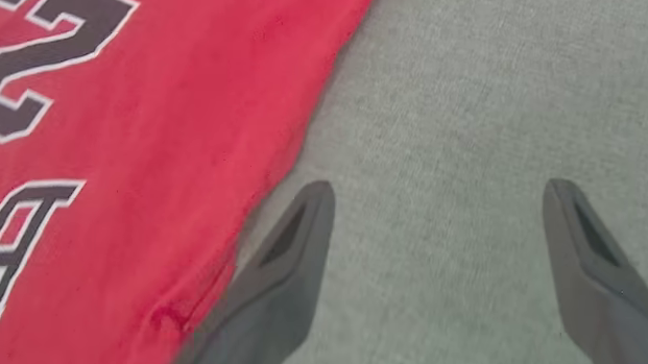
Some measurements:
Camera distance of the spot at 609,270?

It's roughly 7.8 centimeters from the lens.

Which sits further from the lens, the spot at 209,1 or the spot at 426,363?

Looks like the spot at 209,1.

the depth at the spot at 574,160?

The spot at 574,160 sits about 21.6 centimeters away.

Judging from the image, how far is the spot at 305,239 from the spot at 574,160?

That's roughly 16.8 centimeters.

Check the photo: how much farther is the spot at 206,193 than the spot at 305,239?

Approximately 14.3 centimeters.

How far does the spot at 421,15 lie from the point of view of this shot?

Around 24.5 centimeters.

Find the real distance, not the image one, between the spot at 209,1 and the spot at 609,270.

My estimate is 23.5 centimeters.

